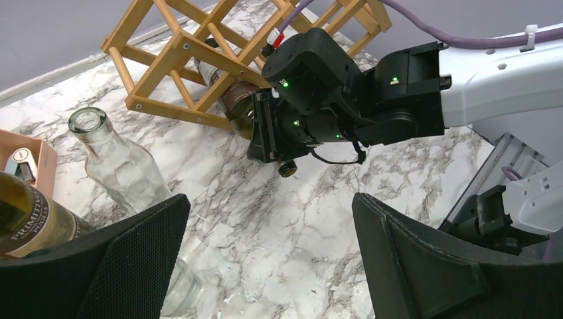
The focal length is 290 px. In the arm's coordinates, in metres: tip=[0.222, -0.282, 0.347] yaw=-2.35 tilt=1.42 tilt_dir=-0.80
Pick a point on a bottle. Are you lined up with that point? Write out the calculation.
Bottle: at (40, 225)
Where the gripper would land if lowered straight down: (246, 288)
Gap right in the picture ≈ -0.219 m
Gap up in the picture ≈ 0.038 m
Picture right, in the arm's axes = (cos(yaw), sin(yaw)) = (cos(-2.35), sin(-2.35)) = (-0.703, -0.711)
Picture up, in the arm's axes = (-sin(yaw), cos(yaw)) = (0.711, -0.703)
Move = gap right * picture right + gap up * picture up = -0.219 * (-0.703, -0.711) + 0.038 * (0.711, -0.703) = (0.181, 0.129) m
Target = tip + move = (0.222, -0.282) + (0.181, 0.129) = (0.403, -0.153) m
Length of the move = sqrt(0.181^2 + 0.129^2) = 0.222 m
Lined up (within 0.02 m)? 0.222 >= 0.02, so no
